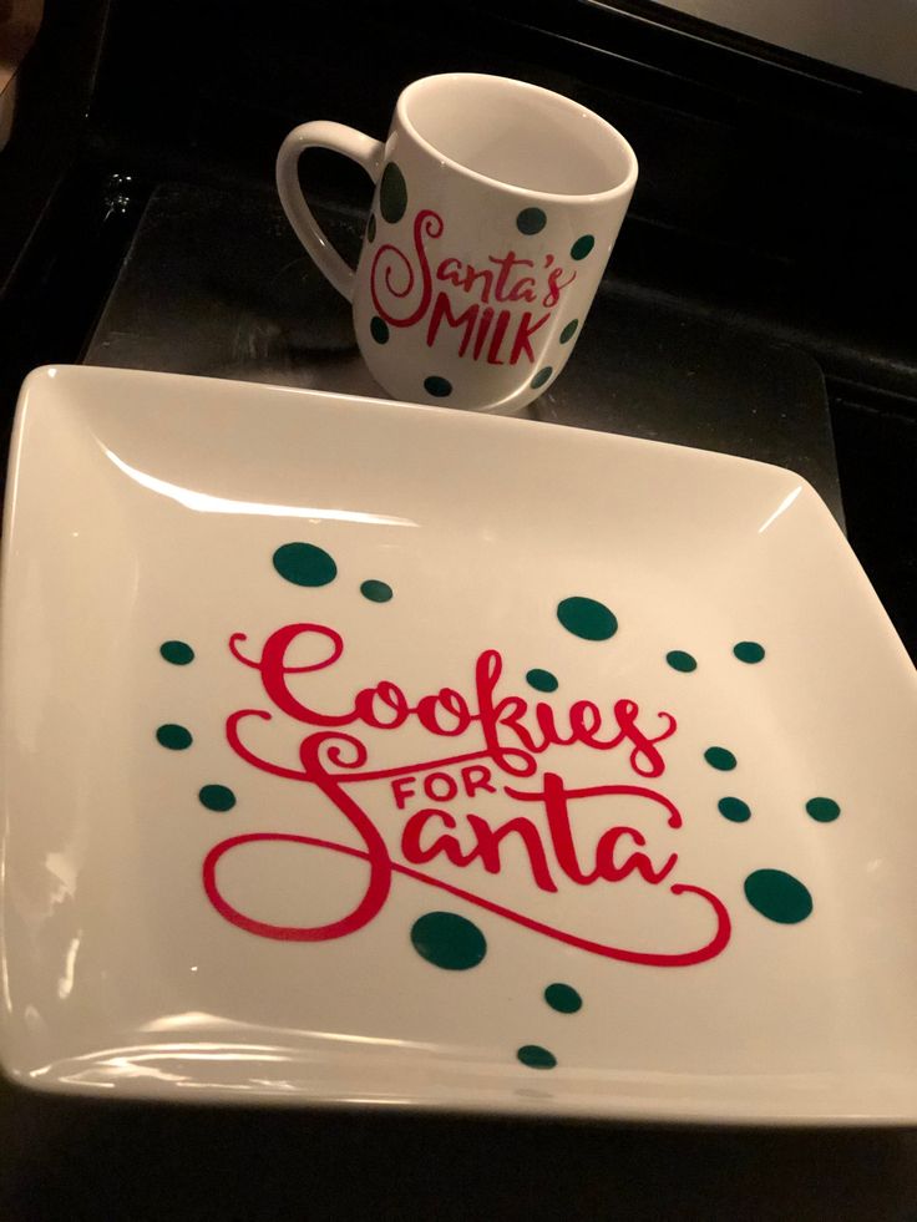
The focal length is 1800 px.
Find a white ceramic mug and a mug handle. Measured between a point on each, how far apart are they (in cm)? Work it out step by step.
White ceramic mug: at (474, 236), depth ≈ 57.1 cm
Mug handle: at (298, 202), depth ≈ 64.8 cm
Gap in the image plane ≈ 6.9 cm
Depth gap = 64.8 − 57.1 = 7.7 cm
Distance = √(gap in the image plane² + depth gap²) = √(6.9² + 7.7²) = 10.3 cm
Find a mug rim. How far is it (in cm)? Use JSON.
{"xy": [507, 184], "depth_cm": 58.0}
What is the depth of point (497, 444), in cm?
58.0
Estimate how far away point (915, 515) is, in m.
0.83
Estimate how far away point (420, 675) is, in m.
0.54
